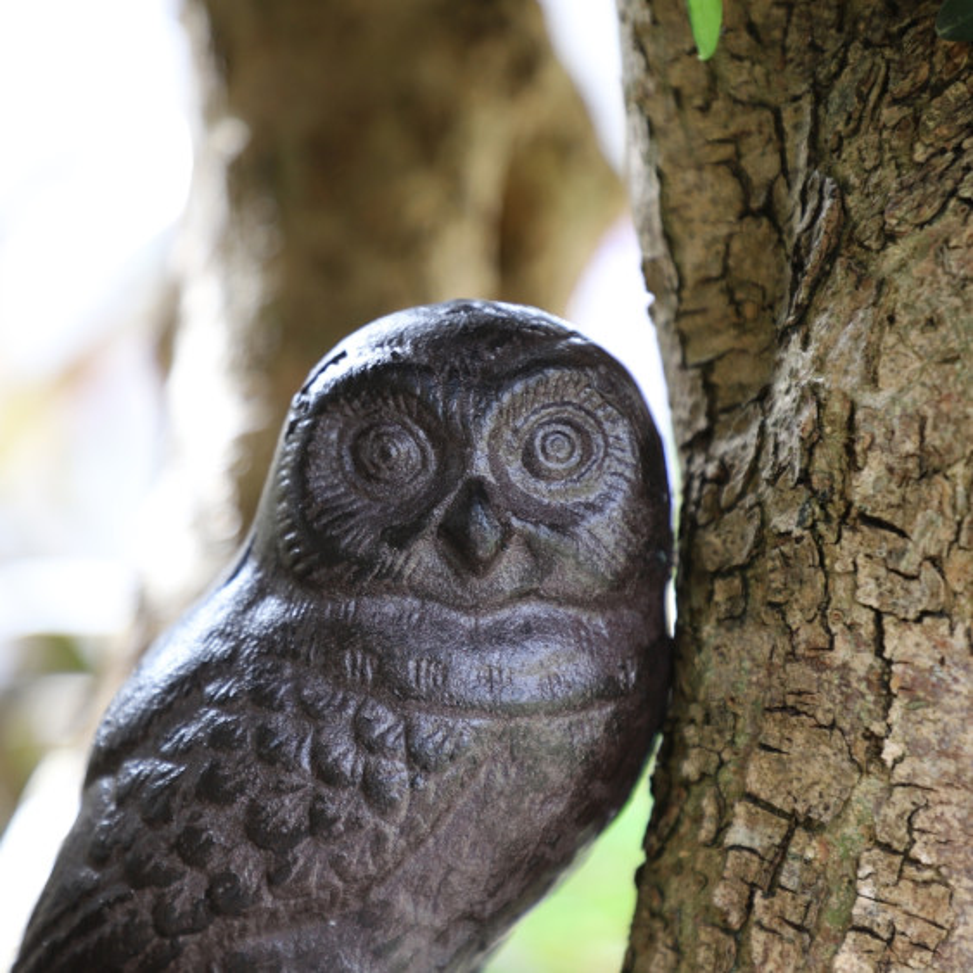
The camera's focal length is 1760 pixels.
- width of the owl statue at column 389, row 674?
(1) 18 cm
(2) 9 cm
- 2
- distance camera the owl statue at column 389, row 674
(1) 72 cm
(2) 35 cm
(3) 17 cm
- 2
